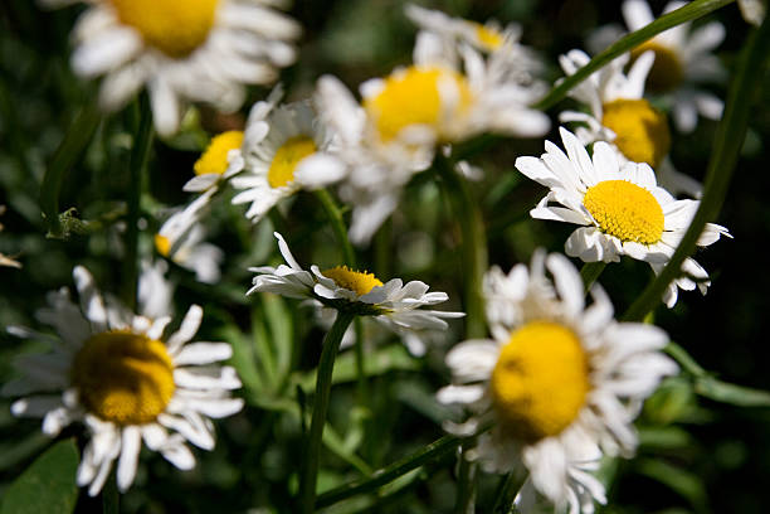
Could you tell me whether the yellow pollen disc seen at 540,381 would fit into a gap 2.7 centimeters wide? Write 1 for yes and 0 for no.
1
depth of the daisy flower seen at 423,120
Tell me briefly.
Maybe 19.1 centimeters.
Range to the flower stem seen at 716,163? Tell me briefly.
Its depth is about 19.4 centimeters.
